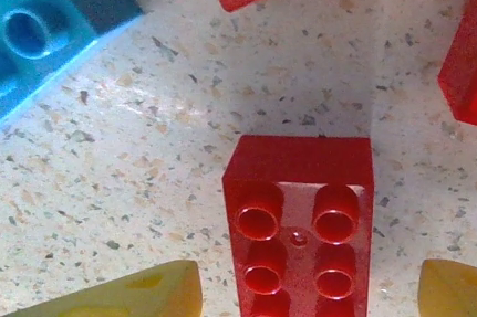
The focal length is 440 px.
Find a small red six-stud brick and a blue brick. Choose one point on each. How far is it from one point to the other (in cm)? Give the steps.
Small red six-stud brick: at (299, 252), depth ~ 9.6 cm
Blue brick: at (13, 17), depth ~ 7.4 cm
Gap across the image ~ 6.8 cm
Depth gap = 9.6 - 7.4 = 2.2 cm
Distance = sqrt(gap across the image**2 + depth gap**2) = sqrt(6.8**2 + 2.2**2) = 7.1 cm
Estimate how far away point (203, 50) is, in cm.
9.8
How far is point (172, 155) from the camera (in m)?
0.112
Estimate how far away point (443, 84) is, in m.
0.086
